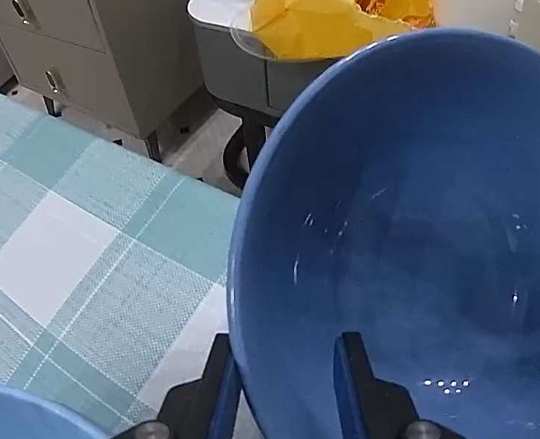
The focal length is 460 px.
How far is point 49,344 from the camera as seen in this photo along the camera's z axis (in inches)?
9.23

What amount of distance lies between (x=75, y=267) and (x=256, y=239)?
0.601 ft

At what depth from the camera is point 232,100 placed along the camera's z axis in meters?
0.670

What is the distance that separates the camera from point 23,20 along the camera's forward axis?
2.179 feet

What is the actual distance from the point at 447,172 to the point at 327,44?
1.120 feet

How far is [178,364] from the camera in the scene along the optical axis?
8.89 inches

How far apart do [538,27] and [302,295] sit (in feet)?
1.281

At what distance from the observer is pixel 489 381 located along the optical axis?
6.53 inches

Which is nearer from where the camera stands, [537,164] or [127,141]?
[537,164]

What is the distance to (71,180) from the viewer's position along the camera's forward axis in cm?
30.3

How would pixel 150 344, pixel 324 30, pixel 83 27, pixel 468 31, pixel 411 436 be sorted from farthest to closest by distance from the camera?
pixel 83 27, pixel 324 30, pixel 150 344, pixel 468 31, pixel 411 436

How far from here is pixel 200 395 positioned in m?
0.091

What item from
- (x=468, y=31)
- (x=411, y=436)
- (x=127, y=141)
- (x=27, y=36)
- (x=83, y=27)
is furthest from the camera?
(x=127, y=141)

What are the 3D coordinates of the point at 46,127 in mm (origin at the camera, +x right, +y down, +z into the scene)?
(-184, -76, 339)

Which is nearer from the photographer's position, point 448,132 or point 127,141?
point 448,132

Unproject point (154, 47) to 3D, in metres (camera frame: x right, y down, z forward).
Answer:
(-0.190, -0.280, 0.694)

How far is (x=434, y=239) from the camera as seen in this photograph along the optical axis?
0.176 meters

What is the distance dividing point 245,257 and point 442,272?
0.099 meters

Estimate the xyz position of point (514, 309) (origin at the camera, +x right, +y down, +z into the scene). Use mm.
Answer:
(104, 38, 173)

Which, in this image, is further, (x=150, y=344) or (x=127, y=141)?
(x=127, y=141)

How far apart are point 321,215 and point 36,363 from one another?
0.618 ft

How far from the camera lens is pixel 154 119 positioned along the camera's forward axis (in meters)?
0.787

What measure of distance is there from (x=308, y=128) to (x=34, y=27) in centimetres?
77.7
